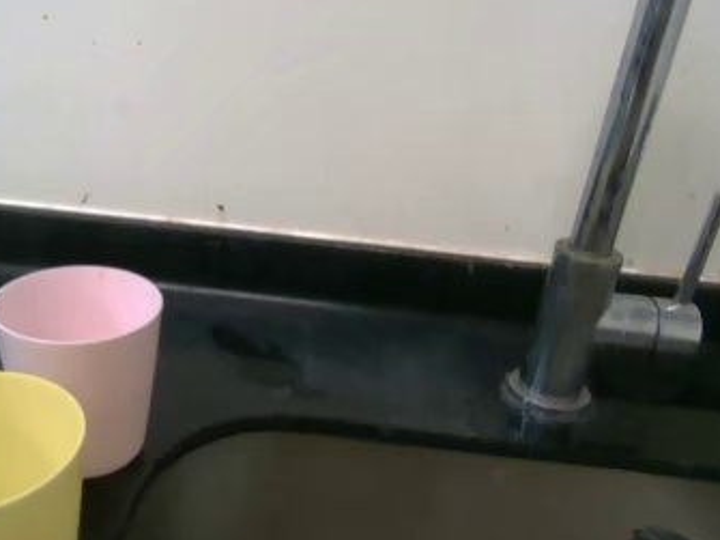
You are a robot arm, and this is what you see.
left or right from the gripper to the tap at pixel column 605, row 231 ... Right
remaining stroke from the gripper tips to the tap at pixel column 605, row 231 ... 29 cm
